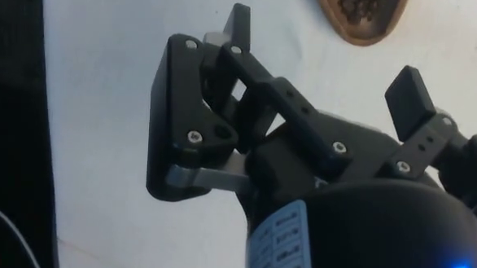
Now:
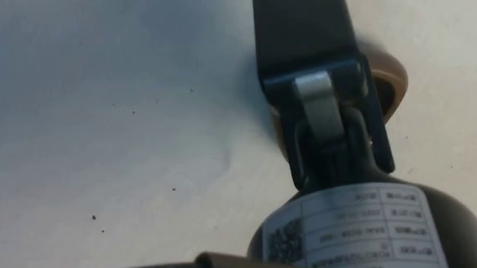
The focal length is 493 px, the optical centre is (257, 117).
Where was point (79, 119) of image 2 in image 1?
[180, 24]
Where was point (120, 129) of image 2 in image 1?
[209, 29]
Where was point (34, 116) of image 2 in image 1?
[151, 24]
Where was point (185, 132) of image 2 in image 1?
[257, 27]
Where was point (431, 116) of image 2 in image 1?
out of view
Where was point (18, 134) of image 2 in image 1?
[144, 42]
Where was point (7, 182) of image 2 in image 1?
[145, 86]
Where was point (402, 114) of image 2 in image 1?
out of view
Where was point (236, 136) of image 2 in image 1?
[299, 26]
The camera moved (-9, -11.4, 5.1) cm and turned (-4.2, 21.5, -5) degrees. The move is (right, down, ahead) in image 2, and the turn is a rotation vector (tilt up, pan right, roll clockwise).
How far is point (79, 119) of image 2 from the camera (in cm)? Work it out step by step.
In image 1: (180, 24)
Lens distortion: small
With the camera's turn undone = (180, 24) rotated by (4.2, -21.5, 5) degrees = (-23, -47)
Parallax in y = -47 - 119 = -166 px
Pixels from centre = -47 - 117 = -164 px
Depth = (focal length × move down - pixels from centre × move ahead) / parallax = (493 × (-11.4) - (-164) × 5.1) / (-166) = (-5620.2 - (-836.4)) / (-166) = -4783.8 / (-166) = 28.8 cm
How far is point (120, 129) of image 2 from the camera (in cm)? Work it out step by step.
In image 1: (209, 29)
Lens distortion: small
With the camera's turn undone = (209, 29) rotated by (4.2, -21.5, 5) degrees = (14, -35)
Parallax in y = -35 - 129 = -164 px
Pixels from centre = -35 - 117 = -152 px
Depth = (focal length × move down - pixels from centre × move ahead) / parallax = (493 × (-11.4) - (-152) × 5.1) / (-164) = (-5620.2 - (-775.2)) / (-164) = -4845 / (-164) = 29.5 cm
